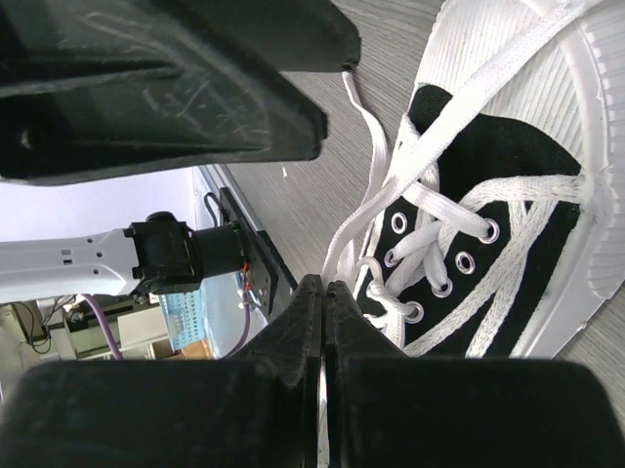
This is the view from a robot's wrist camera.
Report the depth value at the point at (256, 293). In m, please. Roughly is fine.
0.55 m
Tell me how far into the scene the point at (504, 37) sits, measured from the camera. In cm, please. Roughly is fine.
12 cm
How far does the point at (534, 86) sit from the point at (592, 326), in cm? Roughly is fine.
10 cm
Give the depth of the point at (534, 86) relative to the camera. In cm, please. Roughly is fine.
12 cm
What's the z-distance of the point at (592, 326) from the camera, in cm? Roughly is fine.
16 cm
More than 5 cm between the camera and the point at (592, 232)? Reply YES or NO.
YES
